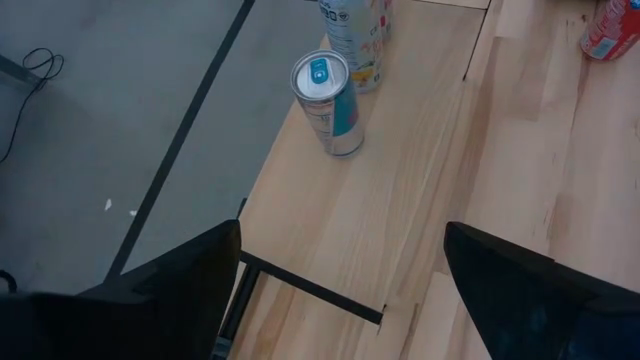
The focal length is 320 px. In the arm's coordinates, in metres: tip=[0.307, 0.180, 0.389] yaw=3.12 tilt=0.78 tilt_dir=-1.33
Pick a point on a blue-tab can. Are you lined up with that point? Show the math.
Blue-tab can: pixel (321, 79)
Where the gripper would land if lowered straight down: (398, 300)
Error right in the image ~ -0.039 m
Error up in the image ~ 0.164 m
Image right, in the arm's axes = (cos(yaw), sin(yaw)) = (cos(3.12), sin(3.12)) = (-1.000, 0.022)
Image up, in the arm's axes = (-sin(yaw), cos(yaw)) = (-0.022, -1.000)
Move = error right * image right + error up * image up = -0.039 * (-1.000, 0.022) + 0.164 * (-0.022, -1.000) = (0.035, -0.165) m
New position = tip + move = (0.307, 0.180) + (0.035, -0.165) = (0.342, 0.015) m
Distance to move = sqrt(0.035**2 + (-0.165)**2) = 0.169 m
Lined up (within 0.02 m)? 0.169 >= 0.02, so no
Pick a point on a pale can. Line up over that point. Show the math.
Pale can: pixel (352, 15)
Where the gripper would land if lowered straight down: (398, 300)
Error right in the image ~ -0.009 m
Error up in the image ~ 0.222 m
Image right, in the arm's axes = (cos(yaw), sin(yaw)) = (cos(3.12), sin(3.12)) = (-1.000, 0.022)
Image up, in the arm's axes = (-sin(yaw), cos(yaw)) = (-0.022, -1.000)
Move = error right * image right + error up * image up = -0.009 * (-1.000, 0.022) + 0.222 * (-0.022, -1.000) = (0.004, -0.222) m
New position = tip + move = (0.307, 0.180) + (0.004, -0.222) = (0.311, -0.042) m
Distance to move = sqrt(0.004**2 + (-0.222)**2) = 0.222 m
Already lined up (within 0.02 m)? 0.222 >= 0.02, so no
